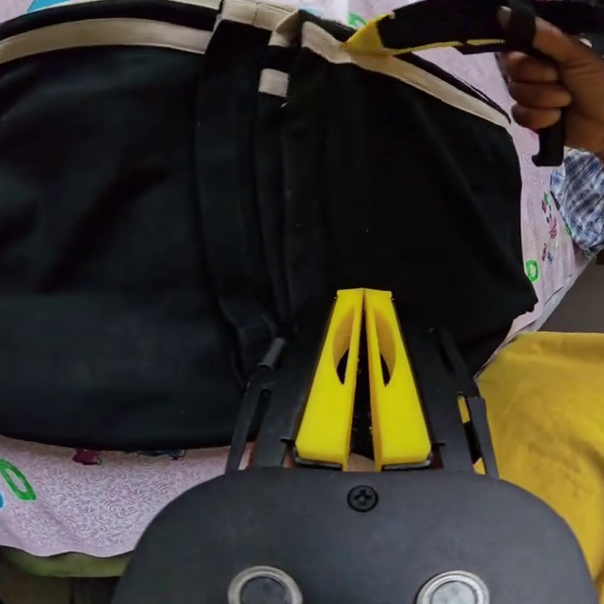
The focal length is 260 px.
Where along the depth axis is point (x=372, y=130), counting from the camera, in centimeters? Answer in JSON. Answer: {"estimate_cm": 17.3}
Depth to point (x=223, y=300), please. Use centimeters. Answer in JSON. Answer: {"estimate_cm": 16.5}
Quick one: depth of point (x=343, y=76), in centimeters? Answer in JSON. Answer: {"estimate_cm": 15.0}
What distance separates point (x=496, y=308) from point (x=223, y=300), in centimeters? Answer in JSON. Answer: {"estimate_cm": 27.5}
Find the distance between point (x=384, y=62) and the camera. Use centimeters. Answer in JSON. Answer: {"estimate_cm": 14.6}
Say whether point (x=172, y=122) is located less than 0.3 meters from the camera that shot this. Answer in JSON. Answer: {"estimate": true}
